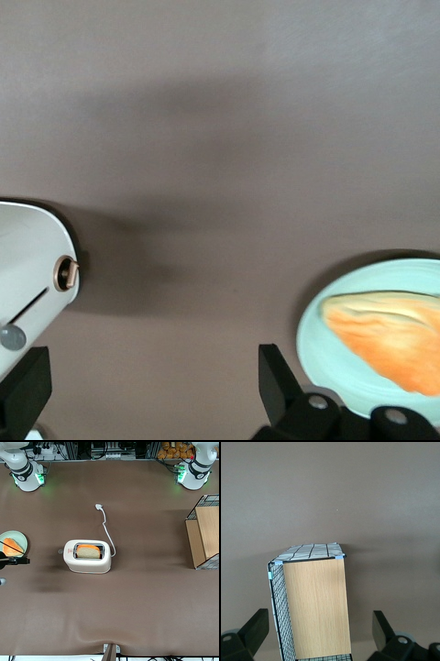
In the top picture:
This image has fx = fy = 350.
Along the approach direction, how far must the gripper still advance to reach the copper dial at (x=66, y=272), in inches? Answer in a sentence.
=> The remaining forward travel before the fingers are even with the copper dial at (x=66, y=272) is 8.6 inches.
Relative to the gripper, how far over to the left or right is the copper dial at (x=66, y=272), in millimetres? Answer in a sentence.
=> The sideways correction needed to align the end effector with the copper dial at (x=66, y=272) is 112 millimetres left.
